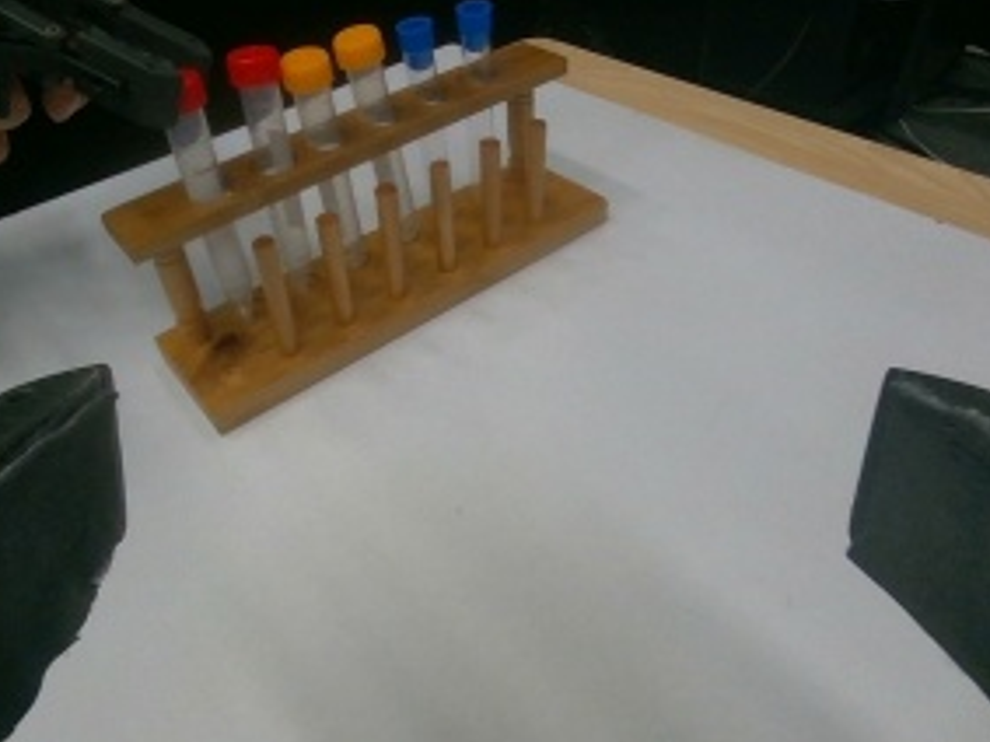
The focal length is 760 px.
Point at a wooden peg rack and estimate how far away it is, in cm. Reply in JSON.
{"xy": [498, 222], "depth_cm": 38.4}
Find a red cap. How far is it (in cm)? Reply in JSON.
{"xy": [253, 64], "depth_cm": 30.0}
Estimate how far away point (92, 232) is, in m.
0.473
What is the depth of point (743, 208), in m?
0.421
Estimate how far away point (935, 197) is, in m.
0.443
